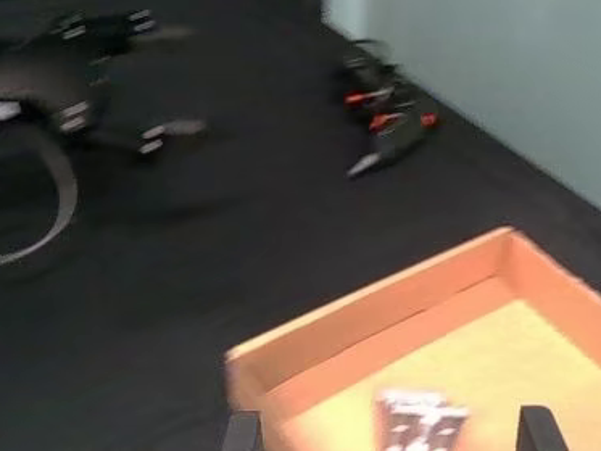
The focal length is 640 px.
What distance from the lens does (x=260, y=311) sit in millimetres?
388

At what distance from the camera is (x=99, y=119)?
13.84 inches

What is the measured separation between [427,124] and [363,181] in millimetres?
104

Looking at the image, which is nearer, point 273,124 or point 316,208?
point 316,208

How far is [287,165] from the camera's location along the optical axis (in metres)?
0.51

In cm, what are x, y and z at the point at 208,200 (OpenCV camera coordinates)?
(-6.6, -1.8, 46.7)

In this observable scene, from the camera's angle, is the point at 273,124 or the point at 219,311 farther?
the point at 273,124

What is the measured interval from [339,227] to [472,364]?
140 millimetres

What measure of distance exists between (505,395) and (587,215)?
0.20 m

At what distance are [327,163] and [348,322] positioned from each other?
19.1 centimetres

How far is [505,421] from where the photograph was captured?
335 millimetres

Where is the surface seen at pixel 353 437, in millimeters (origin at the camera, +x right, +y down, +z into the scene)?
(27, 108, 323)

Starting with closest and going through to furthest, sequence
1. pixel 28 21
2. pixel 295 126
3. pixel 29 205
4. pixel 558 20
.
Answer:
pixel 29 205
pixel 295 126
pixel 28 21
pixel 558 20

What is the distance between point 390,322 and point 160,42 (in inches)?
8.82

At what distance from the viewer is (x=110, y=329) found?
37.0 cm

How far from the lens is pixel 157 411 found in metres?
0.33

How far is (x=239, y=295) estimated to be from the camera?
1.304 ft

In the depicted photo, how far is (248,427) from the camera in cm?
15.4

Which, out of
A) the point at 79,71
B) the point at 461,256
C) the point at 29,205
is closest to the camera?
the point at 79,71

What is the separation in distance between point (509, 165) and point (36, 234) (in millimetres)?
368

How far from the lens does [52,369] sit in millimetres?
347

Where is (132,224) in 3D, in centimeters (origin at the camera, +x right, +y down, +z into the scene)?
(-11.4, -0.1, 44.1)

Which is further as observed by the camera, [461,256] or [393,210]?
[393,210]
